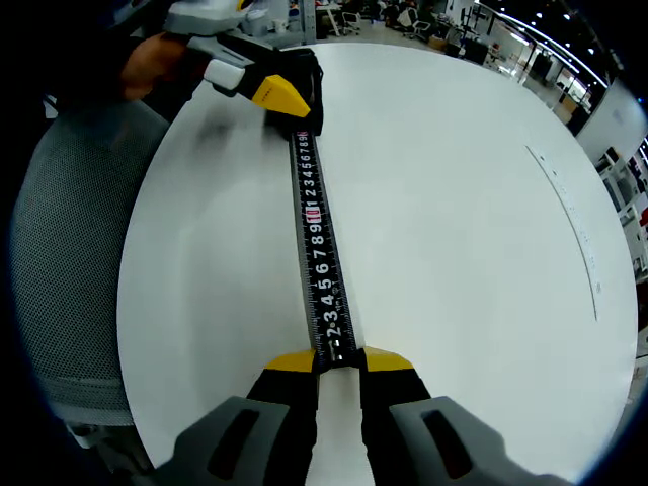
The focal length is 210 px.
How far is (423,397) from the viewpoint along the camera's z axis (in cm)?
6.1

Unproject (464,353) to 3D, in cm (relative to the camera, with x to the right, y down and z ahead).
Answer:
(9.8, 7.7, 12.2)

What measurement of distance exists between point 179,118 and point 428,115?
388 mm

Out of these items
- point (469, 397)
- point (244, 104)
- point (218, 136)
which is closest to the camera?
point (469, 397)

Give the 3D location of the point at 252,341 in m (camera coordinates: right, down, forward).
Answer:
(-0.053, 0.063, 0.130)

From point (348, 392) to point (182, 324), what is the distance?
134 mm

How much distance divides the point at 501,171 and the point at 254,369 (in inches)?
12.54

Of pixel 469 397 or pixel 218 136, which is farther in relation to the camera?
pixel 218 136

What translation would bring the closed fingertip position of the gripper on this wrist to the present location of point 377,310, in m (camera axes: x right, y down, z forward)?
(0.027, -0.021, 0.012)

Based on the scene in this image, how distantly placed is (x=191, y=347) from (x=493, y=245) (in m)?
0.264

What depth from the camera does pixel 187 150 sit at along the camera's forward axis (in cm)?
20.8

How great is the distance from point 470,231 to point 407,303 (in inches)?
3.45

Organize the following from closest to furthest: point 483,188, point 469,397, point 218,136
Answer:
1. point 469,397
2. point 483,188
3. point 218,136

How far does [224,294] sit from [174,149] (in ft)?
0.743

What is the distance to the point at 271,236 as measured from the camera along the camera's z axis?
15.9 centimetres

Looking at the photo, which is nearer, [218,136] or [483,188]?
[483,188]

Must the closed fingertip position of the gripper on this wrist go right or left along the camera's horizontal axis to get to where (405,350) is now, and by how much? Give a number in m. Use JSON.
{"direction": "right", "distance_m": 0.046}

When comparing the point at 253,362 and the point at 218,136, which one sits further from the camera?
the point at 218,136

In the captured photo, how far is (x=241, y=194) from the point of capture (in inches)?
6.87

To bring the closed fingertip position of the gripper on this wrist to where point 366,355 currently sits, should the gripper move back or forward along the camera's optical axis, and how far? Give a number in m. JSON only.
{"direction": "back", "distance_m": 0.030}

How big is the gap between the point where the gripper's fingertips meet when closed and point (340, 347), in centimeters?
1.4

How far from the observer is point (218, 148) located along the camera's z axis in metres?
0.202

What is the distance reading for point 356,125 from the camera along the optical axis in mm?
207

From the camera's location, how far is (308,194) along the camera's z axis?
6.02 inches

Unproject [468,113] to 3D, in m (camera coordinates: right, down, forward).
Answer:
(0.212, -0.208, 0.231)

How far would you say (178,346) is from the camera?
127 millimetres

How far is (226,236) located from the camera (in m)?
0.160
